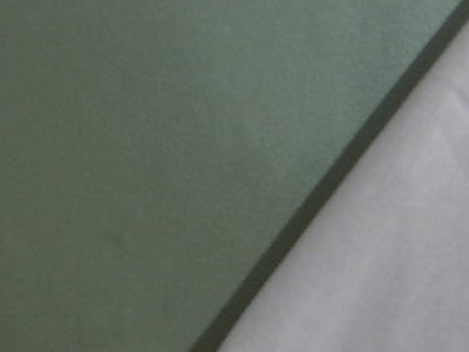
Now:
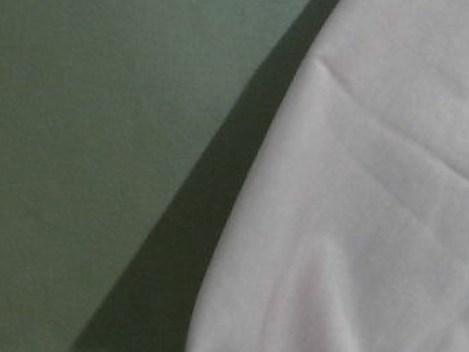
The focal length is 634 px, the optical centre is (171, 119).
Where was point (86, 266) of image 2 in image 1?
[168, 305]
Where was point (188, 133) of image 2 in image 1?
[295, 158]
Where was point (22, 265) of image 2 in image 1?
[95, 299]
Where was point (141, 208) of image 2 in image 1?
[235, 242]
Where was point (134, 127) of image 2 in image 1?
[233, 148]
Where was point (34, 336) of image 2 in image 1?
out of view
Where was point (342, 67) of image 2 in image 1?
out of view
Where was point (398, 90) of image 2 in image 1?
out of view
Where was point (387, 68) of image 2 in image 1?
out of view
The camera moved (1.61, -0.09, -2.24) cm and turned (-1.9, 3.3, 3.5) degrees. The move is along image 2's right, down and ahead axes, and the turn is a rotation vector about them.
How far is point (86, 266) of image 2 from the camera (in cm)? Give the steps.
Match in image 1: (168, 305)
Lens distortion: small
With the camera's turn undone = (168, 305) rotated by (1.9, -3.3, -3.5) degrees = (142, 284)
Disparity in x = 142 − 86 = 56 px
Pixels from centre = 142 − 171 = -29 px
Depth = (focal length × move right − pixels from centre × move ahead) ÷ disparity = (634 × 1.61 − (-29) × (-2.24)) ÷ 56 = (1020.74 − 64.96) ÷ 56 = 955.78 ÷ 56 = 17.1 cm
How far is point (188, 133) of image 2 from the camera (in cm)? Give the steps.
Match in image 1: (295, 158)
Lens distortion: small
With the camera's turn undone = (295, 158) rotated by (1.9, -3.3, -3.5) degrees = (259, 130)
Disparity in x = 259 − 188 = 71 px
Pixels from centre = 259 − 171 = 88 px
Depth = (focal length × move right − pixels from centre × move ahead) ÷ disparity = (634 × 1.61 − 88 × (-2.24)) ÷ 71 = (1020.74 − (-197.12)) ÷ 71 = 1217.86 ÷ 71 = 17.2 cm
